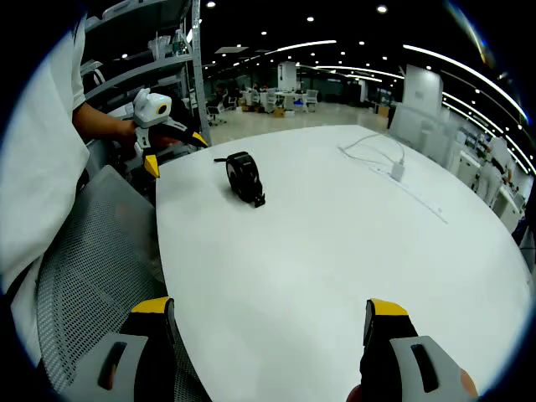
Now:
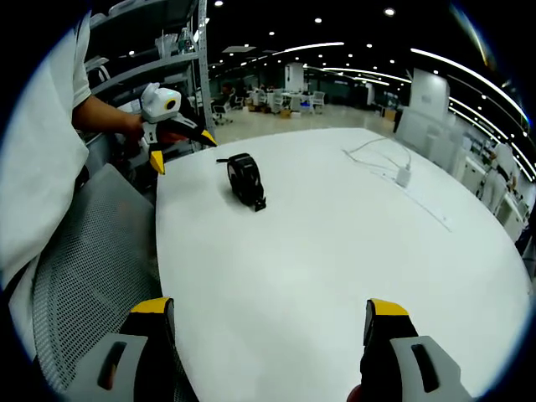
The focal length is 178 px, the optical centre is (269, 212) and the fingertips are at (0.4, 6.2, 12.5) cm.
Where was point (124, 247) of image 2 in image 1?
[126, 247]
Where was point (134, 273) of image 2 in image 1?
[136, 272]
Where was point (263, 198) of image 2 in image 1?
[262, 195]
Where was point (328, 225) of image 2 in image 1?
[327, 220]
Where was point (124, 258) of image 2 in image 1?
[126, 258]
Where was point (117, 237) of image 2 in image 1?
[118, 237]
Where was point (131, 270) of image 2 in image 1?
[133, 270]
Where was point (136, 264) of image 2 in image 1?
[138, 263]
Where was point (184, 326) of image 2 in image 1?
[184, 325]
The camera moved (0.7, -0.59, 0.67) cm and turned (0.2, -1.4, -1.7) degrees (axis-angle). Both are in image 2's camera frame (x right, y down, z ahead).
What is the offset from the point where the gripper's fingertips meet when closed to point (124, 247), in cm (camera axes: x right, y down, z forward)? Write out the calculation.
Match in image 1: (126, 247)
Lens distortion: too large to triangulate
Estimated depth: about 21.0 cm
Right of the camera: about -23.3 cm
Down from the camera: about 5.6 cm
Offset = (right, down, depth) - fingertips = (-23.3, 5.6, 21.0) - (0.4, 6.2, 12.5) = (-23.7, -0.6, 8.5) cm
If I closed now, would that point be between the fingertips? no
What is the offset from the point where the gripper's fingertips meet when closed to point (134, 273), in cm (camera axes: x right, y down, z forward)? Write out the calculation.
Match in image 1: (136, 272)
Lens distortion: too large to triangulate
Estimated depth: about 20.2 cm
Right of the camera: about -20.7 cm
Down from the camera: about 9.3 cm
Offset = (right, down, depth) - fingertips = (-20.7, 9.3, 20.2) - (0.4, 6.2, 12.5) = (-21.1, 3.1, 7.7) cm
If I closed now, would that point be between the fingertips? no
